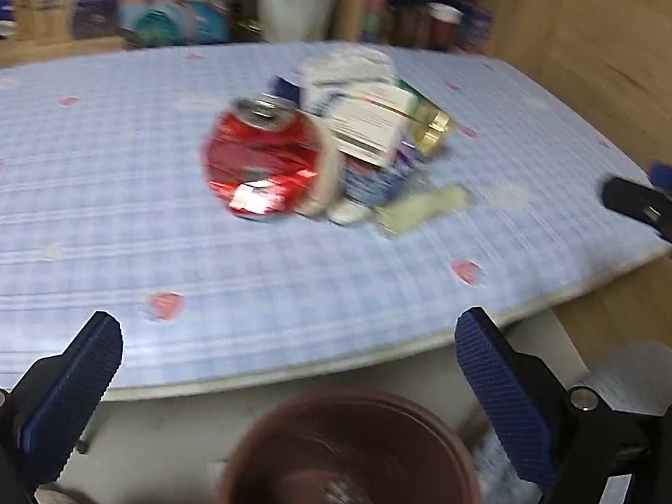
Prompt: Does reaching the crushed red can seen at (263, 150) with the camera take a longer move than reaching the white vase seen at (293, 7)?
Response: no

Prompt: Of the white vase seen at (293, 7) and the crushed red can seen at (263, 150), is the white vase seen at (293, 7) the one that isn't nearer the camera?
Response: yes

